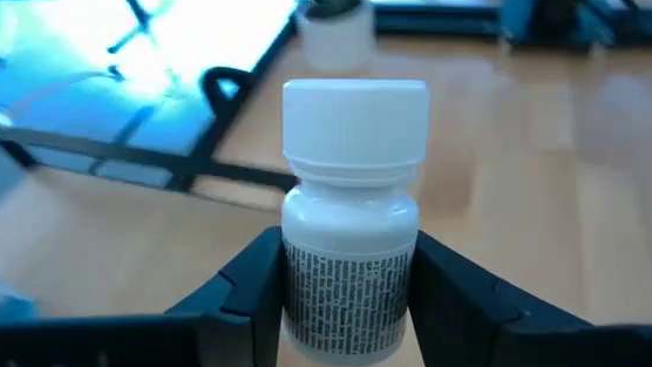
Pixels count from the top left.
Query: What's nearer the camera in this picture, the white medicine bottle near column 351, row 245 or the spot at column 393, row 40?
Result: I'd say the white medicine bottle near column 351, row 245.
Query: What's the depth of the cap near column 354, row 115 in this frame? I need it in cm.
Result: Approximately 8.5cm.
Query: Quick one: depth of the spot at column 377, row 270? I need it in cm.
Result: Roughly 9.4cm from the viewpoint.
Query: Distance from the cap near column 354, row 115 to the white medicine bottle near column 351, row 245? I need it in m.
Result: 0.031m or so.
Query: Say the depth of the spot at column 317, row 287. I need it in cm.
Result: Its depth is about 9.6cm.
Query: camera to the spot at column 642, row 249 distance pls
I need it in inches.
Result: About 12.8in.
